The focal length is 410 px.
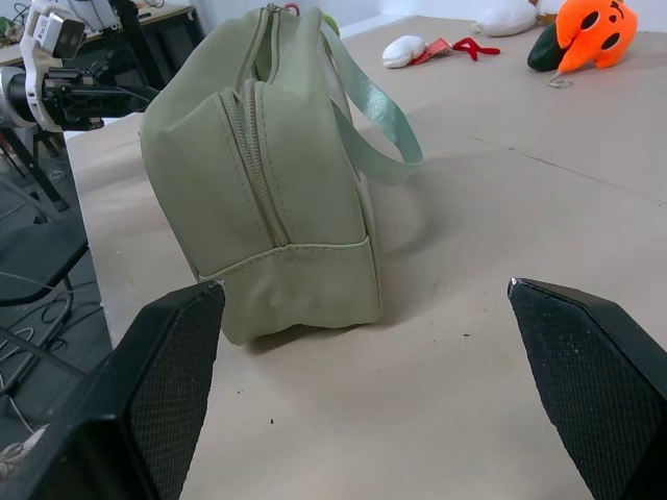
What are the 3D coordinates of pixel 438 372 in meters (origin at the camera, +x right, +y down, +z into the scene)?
(0.060, 0.067, 0.226)

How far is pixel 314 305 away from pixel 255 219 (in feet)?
0.22

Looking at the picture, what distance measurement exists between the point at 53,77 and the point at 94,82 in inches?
1.36

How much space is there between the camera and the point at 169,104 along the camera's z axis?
0.647 ft

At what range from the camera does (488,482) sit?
174 millimetres

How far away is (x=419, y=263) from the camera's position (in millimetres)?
296

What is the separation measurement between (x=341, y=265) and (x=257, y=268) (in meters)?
0.04

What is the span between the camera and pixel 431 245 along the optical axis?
1.012ft

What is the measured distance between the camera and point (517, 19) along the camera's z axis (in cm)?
67.3

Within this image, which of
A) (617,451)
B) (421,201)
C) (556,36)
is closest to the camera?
(617,451)

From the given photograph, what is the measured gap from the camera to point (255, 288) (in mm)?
227

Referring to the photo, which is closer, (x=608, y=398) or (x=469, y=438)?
(x=608, y=398)

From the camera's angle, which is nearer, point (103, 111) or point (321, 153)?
point (321, 153)

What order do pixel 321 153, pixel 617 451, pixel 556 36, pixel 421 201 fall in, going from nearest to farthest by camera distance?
pixel 617 451
pixel 321 153
pixel 421 201
pixel 556 36

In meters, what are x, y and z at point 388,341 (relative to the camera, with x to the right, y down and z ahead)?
(0.036, 0.055, 0.251)

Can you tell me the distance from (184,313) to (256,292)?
0.15 m

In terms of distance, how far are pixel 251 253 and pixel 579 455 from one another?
0.17 m

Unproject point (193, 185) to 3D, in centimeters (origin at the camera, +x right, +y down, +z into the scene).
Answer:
(-6.4, -3.0, 19.4)

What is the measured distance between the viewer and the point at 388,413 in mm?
215

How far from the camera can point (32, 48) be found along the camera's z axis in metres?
0.39

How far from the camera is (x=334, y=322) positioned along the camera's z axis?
0.25m

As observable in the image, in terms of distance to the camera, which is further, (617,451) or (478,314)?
(478,314)

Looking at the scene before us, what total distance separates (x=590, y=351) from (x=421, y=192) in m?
0.31
